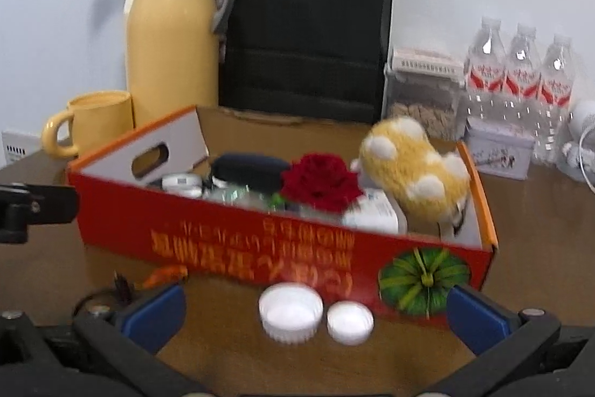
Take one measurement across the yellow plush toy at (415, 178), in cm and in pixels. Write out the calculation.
Physical span ≈ 5.5 cm
Opposite edges: (397, 203), (437, 150)
Apparent span = sqrt((437 - 397)^2 + (203 - 150)^2) = 66 px
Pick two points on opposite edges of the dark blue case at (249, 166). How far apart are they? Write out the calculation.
Physical span ≈ 2.8 cm
Opposite edges: (243, 187), (254, 153)
Apparent span = sqrt((254 - 243)^2 + (187 - 153)^2) = 36 px
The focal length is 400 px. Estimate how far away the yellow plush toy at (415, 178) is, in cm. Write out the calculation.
Distance from the camera = focal length * physical span / apparent span = 400 * 5.5 / 66 = 33.3 cm
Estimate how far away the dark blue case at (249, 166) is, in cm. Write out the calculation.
Distance from the camera = focal length * physical span / apparent span = 400 * 2.8 / 36 = 31.1 cm
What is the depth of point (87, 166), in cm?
30.5
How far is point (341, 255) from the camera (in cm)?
25.0
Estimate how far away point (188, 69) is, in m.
0.515
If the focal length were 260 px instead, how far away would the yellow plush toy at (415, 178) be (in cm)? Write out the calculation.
Distance from the camera = focal length * physical span / apparent span = 260 * 5.5 / 66 = 21.7 cm
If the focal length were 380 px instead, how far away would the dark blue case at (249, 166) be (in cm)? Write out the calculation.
Distance from the camera = focal length * physical span / apparent span = 380 * 2.8 / 36 = 29.6 cm
